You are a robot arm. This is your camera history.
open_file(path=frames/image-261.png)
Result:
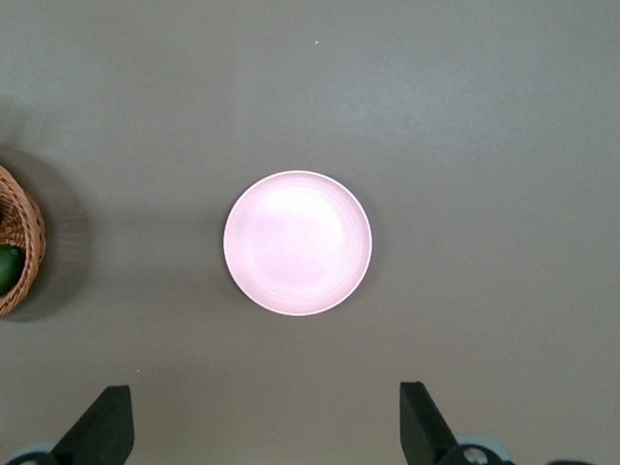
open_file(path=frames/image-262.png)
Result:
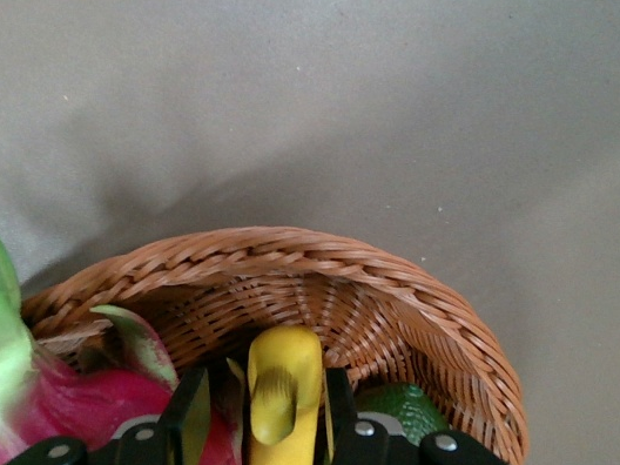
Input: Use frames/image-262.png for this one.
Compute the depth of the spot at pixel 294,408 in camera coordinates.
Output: 6.1 in or so.
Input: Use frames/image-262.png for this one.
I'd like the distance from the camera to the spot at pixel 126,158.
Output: Around 8.8 in.
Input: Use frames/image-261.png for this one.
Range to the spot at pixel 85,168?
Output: Around 24.1 in.
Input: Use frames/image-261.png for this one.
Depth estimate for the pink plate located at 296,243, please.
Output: Around 24.5 in.
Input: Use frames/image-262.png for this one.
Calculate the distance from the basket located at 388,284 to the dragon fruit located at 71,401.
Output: Approximately 5.1 in.
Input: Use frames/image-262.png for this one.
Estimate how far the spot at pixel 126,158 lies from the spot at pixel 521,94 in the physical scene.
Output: My estimate is 8.0 in.
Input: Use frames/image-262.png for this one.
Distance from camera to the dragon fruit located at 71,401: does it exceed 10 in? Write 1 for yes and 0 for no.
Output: 0
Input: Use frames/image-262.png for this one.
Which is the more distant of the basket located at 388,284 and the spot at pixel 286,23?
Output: I'd go with the spot at pixel 286,23.
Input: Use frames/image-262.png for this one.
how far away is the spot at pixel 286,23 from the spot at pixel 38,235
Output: Around 6.5 in, point to point.
